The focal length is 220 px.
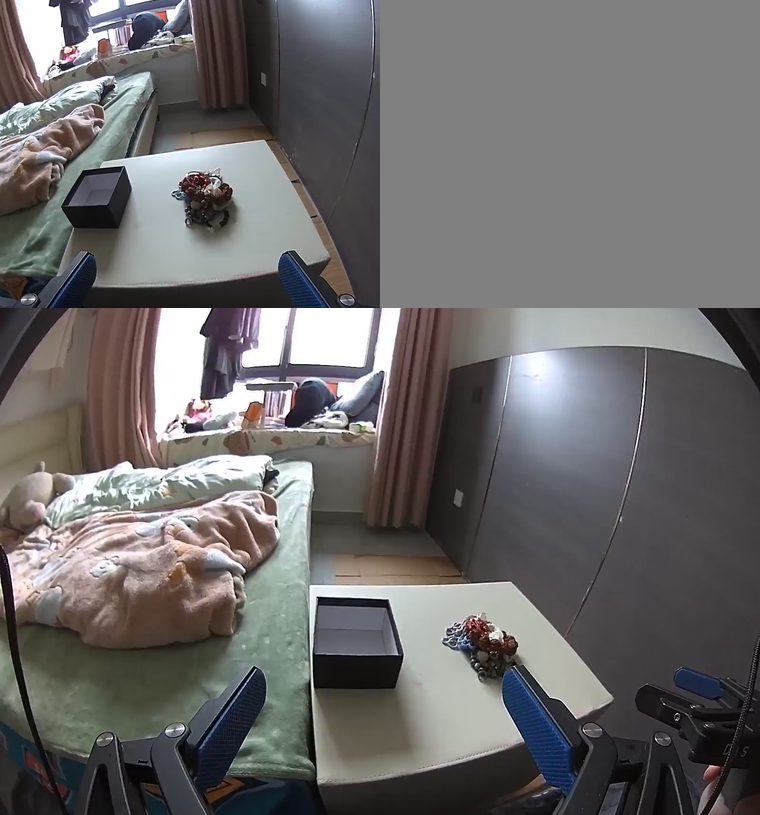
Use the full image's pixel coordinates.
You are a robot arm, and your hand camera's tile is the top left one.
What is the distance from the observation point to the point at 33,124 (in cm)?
93.4

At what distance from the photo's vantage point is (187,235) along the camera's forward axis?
337 millimetres

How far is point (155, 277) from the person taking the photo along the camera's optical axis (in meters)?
0.271

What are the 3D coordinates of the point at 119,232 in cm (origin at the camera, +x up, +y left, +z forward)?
(-13.7, 12.6, 35.7)

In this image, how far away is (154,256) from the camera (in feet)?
1.003

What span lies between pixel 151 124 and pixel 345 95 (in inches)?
46.38

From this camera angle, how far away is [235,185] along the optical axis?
42.7 cm

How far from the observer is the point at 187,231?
1.129ft

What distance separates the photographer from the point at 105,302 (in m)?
0.293

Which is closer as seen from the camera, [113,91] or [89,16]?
[113,91]

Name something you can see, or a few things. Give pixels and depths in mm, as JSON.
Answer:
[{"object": "box", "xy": [97, 197], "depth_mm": 444}]

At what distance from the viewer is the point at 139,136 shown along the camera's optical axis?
3.639 feet

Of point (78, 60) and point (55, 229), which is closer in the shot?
point (55, 229)

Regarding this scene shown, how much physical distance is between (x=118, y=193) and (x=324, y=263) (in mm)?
374

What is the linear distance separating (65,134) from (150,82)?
1101 mm

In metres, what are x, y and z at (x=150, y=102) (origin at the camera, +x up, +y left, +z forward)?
(0.382, 0.285, 1.560)

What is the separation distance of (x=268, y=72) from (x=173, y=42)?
97.0 centimetres

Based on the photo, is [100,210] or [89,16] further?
[89,16]
